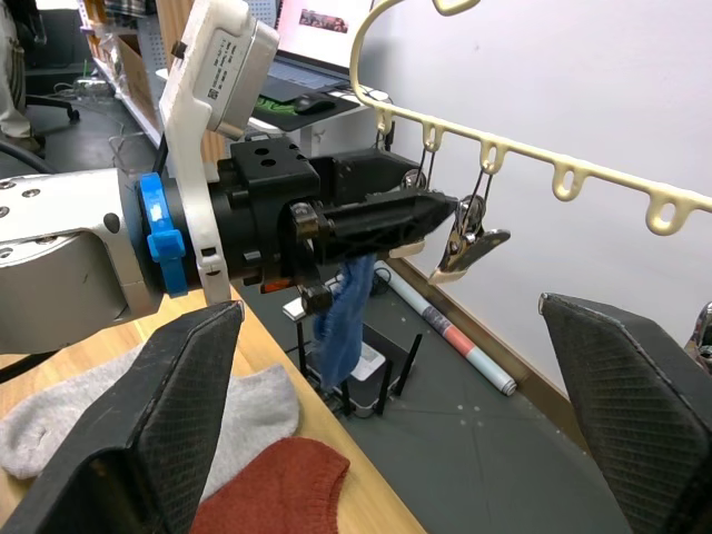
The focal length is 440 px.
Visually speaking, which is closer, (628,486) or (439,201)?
(628,486)

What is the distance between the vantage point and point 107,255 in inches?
6.27

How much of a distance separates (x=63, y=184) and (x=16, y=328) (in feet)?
0.183

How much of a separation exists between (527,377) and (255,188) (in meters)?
1.111

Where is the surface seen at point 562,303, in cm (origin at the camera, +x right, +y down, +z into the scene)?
(4.9, 0.9, 10.2)

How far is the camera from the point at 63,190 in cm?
16.1

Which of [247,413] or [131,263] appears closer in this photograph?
[131,263]

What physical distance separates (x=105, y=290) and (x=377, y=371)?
97.3 centimetres

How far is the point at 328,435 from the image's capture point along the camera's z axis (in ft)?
1.177

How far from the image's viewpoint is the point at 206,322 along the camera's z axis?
86mm

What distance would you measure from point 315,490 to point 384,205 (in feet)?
0.773

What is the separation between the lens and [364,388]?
1059 mm

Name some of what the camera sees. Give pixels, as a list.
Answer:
- blue sock [343,317]

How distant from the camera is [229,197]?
0.564ft

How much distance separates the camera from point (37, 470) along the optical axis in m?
0.299

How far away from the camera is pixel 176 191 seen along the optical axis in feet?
0.569

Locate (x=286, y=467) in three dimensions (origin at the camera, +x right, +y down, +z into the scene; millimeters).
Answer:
(-54, 156, 331)

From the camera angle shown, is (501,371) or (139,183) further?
(501,371)
